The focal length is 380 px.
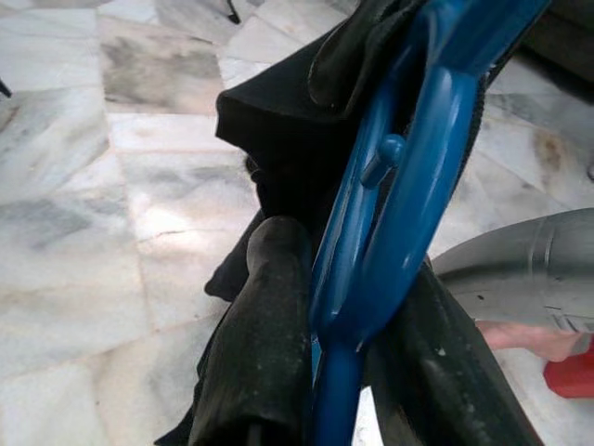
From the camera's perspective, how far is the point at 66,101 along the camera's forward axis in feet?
3.11

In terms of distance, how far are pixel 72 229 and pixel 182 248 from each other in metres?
0.23

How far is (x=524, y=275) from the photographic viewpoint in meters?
0.29

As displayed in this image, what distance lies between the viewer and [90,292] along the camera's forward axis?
752 millimetres

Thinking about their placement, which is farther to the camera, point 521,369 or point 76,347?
point 521,369

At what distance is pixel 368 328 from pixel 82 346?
2.620 ft

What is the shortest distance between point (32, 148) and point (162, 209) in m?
0.35

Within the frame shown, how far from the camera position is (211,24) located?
115.8 cm

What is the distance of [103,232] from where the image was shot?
0.81m

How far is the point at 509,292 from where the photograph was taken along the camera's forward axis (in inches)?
12.05

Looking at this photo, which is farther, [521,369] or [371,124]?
[521,369]

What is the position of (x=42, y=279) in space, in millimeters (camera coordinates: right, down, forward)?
(-514, 111, 748)

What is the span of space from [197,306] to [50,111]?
24.47 inches

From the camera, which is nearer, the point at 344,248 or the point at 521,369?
the point at 344,248

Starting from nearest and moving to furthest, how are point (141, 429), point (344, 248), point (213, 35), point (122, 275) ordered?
point (344, 248), point (141, 429), point (122, 275), point (213, 35)

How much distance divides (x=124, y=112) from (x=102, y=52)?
0.23m

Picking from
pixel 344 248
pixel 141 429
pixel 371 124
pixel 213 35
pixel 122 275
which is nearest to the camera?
pixel 344 248

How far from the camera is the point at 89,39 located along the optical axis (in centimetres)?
104.8

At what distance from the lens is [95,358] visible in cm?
70.0

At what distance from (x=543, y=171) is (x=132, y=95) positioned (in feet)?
4.25

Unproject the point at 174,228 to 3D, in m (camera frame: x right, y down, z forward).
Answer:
(-0.280, 0.011, 0.846)

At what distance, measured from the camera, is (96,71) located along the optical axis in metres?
1.00

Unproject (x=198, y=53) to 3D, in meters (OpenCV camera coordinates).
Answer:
(-0.296, -0.495, 1.093)
